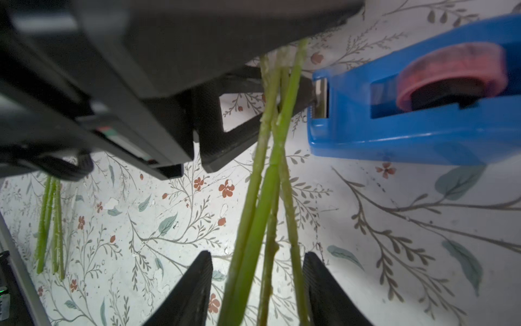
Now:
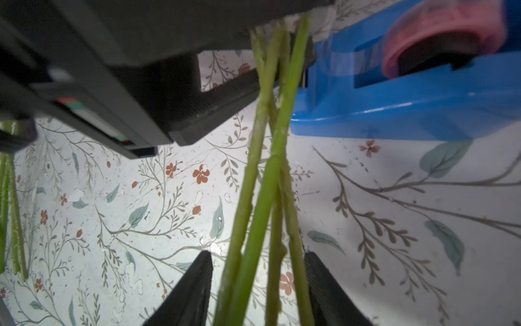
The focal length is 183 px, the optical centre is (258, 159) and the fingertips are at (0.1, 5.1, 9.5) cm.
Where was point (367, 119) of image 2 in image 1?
[383, 145]
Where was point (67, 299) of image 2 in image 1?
[99, 300]
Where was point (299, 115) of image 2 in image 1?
[319, 139]
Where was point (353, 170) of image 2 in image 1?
[370, 190]
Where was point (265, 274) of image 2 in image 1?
[286, 285]
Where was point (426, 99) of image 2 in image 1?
[437, 131]
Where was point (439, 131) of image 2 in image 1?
[453, 156]
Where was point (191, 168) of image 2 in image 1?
[217, 183]
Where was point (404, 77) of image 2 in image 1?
[417, 112]
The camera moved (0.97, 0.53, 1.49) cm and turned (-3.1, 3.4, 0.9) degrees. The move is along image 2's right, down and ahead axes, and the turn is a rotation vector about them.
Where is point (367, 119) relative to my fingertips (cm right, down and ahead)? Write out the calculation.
Match in image 1: (383, 145)
Lens distortion: small, but non-square pixels can throw off triangulation
Depth ≈ 9.4 cm
Right of the camera ≈ 5.6 cm
Down from the camera ≈ -1.9 cm
Offset = (right, down, depth) - fingertips = (5.6, -1.9, 9.4) - (0.1, 5.1, 9.5) = (5.5, -7.0, -0.1) cm
If I closed now, would that point be between the fingertips? no
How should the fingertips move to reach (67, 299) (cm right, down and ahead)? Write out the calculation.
Match in image 1: (99, 300)
Lens distortion: small
Corrected for the turn = (99, 300) rotated by (3.1, -3.4, -0.9) degrees = (88, 294)
Disparity in x = 88 - 67 = 21 px
Pixels from centre = 88 - 258 = -170 px
Depth = (focal length × move right - pixels from centre × move ahead) / disparity = (183 × 0.97 - (-170) × 1.49) / 21 = (177.51 - (-253.3)) / 21 = 430.81 / 21 = 20.5 cm
Right of the camera ≈ -21.5 cm
Down from the camera ≈ 14.7 cm
Offset = (right, down, depth) - fingertips = (-21.5, 14.7, 20.5) - (0.1, 5.1, 9.5) = (-21.6, 9.6, 11.0) cm
If I closed now, would that point be between the fingertips? no
